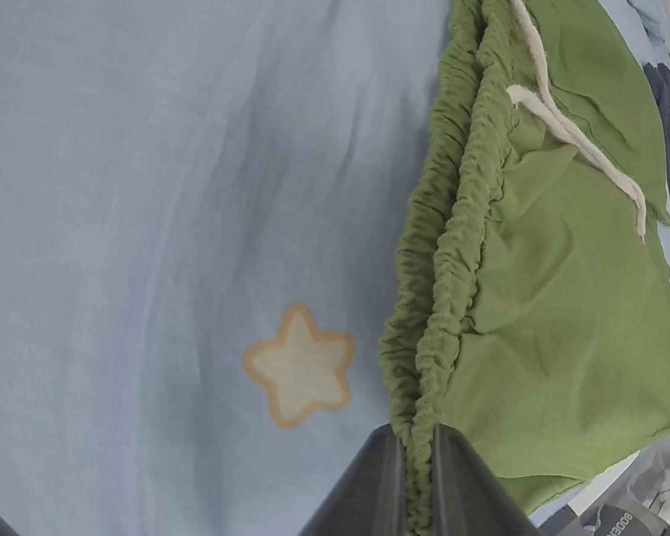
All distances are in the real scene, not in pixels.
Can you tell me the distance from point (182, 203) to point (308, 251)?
0.04 metres

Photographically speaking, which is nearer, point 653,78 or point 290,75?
point 290,75

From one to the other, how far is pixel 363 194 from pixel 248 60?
0.193 ft

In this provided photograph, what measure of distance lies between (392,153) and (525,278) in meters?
0.07

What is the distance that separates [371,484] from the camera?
65 millimetres

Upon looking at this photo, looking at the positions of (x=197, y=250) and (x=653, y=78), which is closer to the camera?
(x=197, y=250)

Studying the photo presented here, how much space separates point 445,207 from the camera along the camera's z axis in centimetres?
10.5

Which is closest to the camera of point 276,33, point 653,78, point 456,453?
point 456,453

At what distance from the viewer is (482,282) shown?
104 mm

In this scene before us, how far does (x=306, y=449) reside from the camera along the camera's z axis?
9.6 centimetres

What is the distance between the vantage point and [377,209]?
108 millimetres

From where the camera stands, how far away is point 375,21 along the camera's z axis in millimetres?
108

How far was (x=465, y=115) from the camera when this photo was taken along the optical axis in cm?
10.7

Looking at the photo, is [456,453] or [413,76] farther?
[413,76]

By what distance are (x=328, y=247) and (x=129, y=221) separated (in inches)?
2.29

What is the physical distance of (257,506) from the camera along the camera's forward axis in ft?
0.29

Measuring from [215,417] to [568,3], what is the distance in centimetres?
29.4

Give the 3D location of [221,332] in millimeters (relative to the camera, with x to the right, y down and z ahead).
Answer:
(-32, 18, 88)

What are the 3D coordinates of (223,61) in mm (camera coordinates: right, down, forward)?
(-38, -63, 87)

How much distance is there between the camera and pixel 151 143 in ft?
0.27

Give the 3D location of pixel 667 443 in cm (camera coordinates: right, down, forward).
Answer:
(53.2, 31.0, 28.5)

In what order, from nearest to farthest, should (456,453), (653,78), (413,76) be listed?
(456,453) < (413,76) < (653,78)
